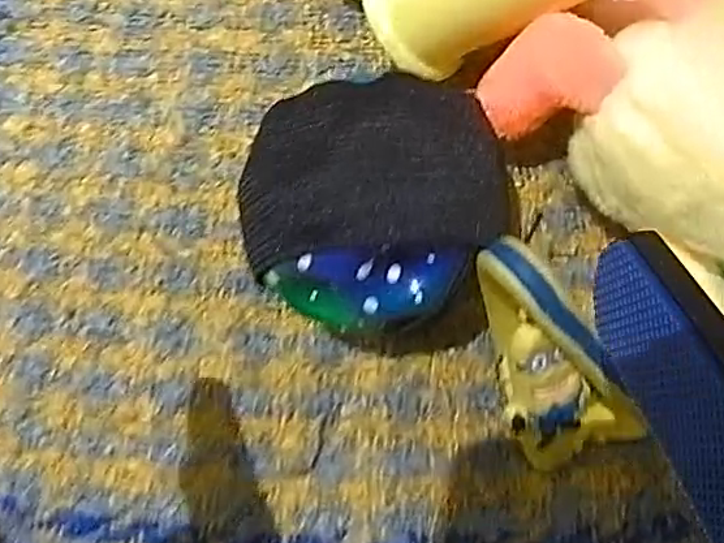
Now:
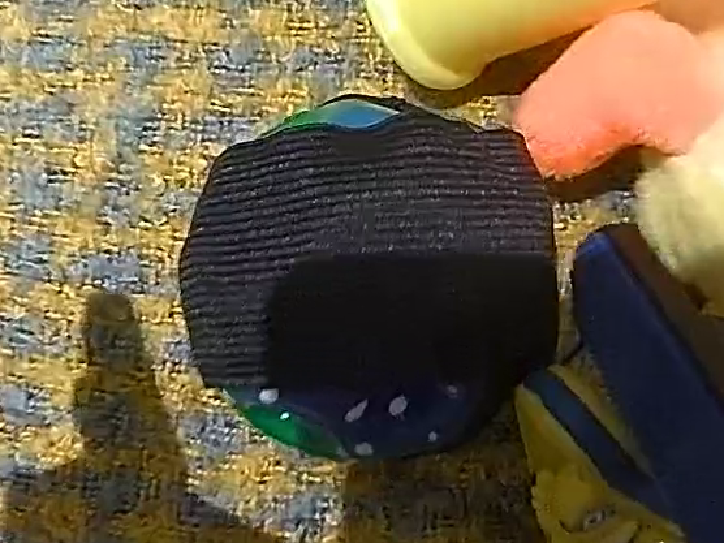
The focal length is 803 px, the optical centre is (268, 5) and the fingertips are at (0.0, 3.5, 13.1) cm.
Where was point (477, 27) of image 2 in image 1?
[448, 32]
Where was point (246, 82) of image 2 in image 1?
[281, 82]
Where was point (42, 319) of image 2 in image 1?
[123, 259]
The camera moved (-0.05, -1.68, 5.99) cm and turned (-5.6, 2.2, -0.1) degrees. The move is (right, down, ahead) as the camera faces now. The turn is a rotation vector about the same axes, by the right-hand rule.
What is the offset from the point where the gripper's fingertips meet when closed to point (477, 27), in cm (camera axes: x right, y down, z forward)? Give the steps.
In image 1: (448, 32)
Lens distortion: small
Without the rotation = (448, 32) rotated by (5.6, -2.2, 0.1) degrees = (416, -46)
Shift in y = -46 - 27 = -73 px
Pixels from centre = -46 - 5 = -51 px
Depth = (focal length * move down - pixels from centre * move ahead) / shift = (803 * (-1.68) - (-51) * 5.99) / (-73) = (-1349.04 - (-305.49)) / (-73) = -1043.55 / (-73) = 14.3 cm
Right of the camera = (x - centre x) * depth / focal length = (477 - 268) * 14.3 / 803 = 3.7 cm
Down from the camera = (y - centre y) * depth / focal length = (27 - 5) * 14.3 / 803 = 0.4 cm
Offset = (right, down, depth) - fingertips = (3.7, 0.4, 14.3) - (0.0, 3.5, 13.1) = (3.7, -3.1, 1.2) cm
If I closed now, would that point be between the fingertips? no
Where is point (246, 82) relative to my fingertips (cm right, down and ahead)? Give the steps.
In image 1: (281, 82)
Lens distortion: small
Without the rotation = (281, 82) rotated by (5.6, -2.2, 0.1) degrees = (250, 3)
Shift in y = 3 - 82 = -79 px
Pixels from centre = 3 - 5 = -2 px
Depth = (focal length * move down - pixels from centre * move ahead) / shift = (803 * (-1.68) - (-2) * 5.99) / (-79) = (-1349.04 - (-11.98)) / (-79) = -1337.06 / (-79) = 16.9 cm
Right of the camera = (x - centre x) * depth / focal length = (246 - 268) * 16.9 / 803 = -0.5 cm
Down from the camera = (y - centre y) * depth / focal length = (82 - 5) * 16.9 / 803 = 1.6 cm
Offset = (right, down, depth) - fingertips = (-0.5, 1.6, 16.9) - (0.0, 3.5, 13.1) = (-0.5, -1.9, 3.8) cm
If I closed now, would that point be between the fingertips? no
